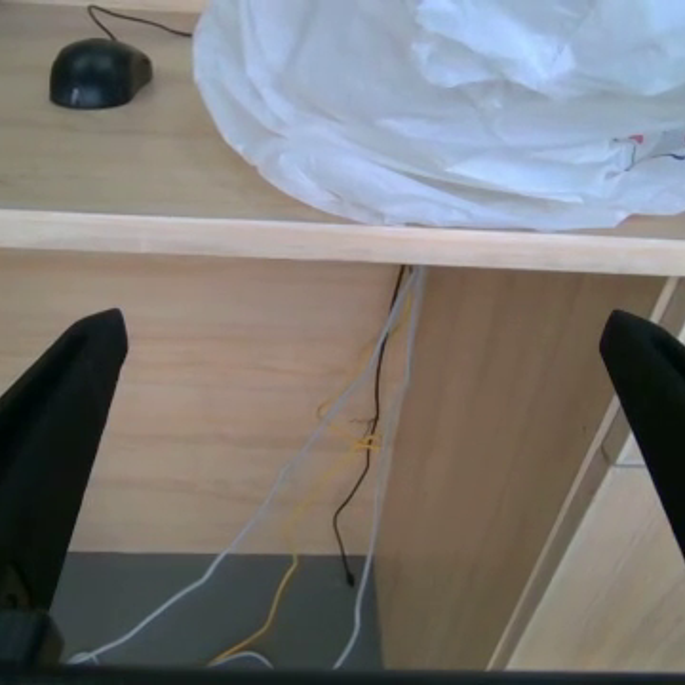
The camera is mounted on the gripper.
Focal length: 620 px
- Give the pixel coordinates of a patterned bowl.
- not found
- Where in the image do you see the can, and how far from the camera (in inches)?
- not in this picture
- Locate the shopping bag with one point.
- (495, 96)
